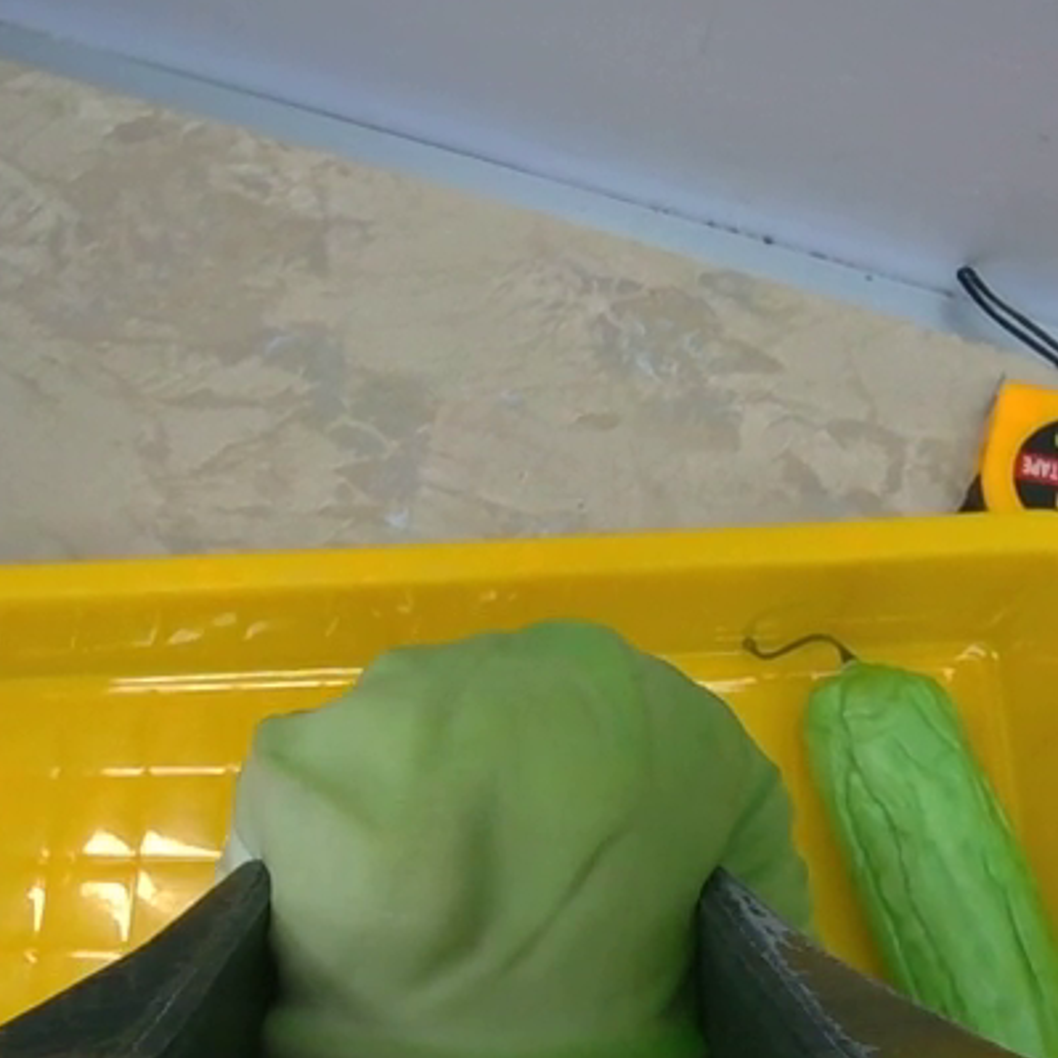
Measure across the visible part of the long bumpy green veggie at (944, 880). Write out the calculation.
True size ≈ 4.1 cm
Edges: (862, 915), (1021, 849)
Size in pixels = √((1021 − 862)² + (915 − 849)²) = 172 px
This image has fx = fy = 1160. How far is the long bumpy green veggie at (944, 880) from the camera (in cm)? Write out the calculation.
Distance = focal length × true size / size in pixels = 1160 × 4.1 / 172 = 27.7 cm
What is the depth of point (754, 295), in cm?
38.2
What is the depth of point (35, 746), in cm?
35.5
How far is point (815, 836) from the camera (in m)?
0.316
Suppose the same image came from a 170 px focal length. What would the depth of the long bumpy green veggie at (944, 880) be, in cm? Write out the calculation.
Distance = focal length × true size / size in pixels = 170 × 4.1 / 172 = 4.1 cm
